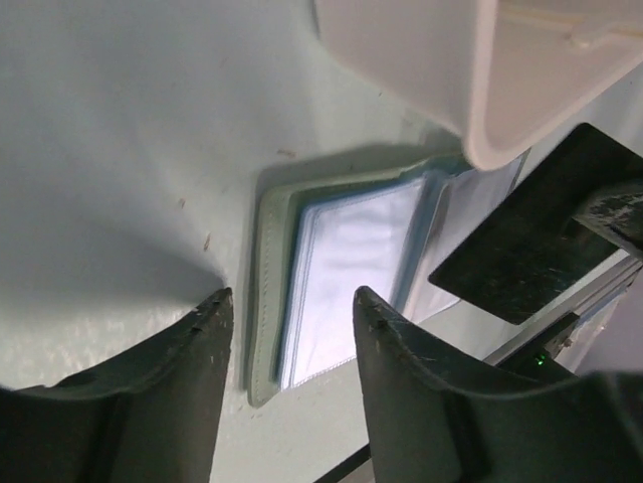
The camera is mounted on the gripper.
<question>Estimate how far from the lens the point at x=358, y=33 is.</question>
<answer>0.104 m or so.</answer>
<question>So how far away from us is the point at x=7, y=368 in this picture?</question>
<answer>It's 0.110 m away.</answer>
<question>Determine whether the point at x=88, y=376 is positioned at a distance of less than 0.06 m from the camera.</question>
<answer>Nope.</answer>
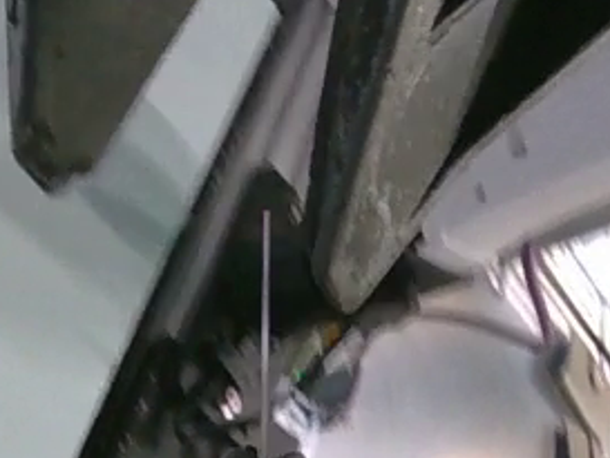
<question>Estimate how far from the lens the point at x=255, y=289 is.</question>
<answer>0.595 m or so.</answer>
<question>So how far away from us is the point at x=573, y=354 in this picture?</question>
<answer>It's 0.934 m away.</answer>
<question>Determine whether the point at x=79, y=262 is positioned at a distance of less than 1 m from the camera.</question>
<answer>Yep.</answer>
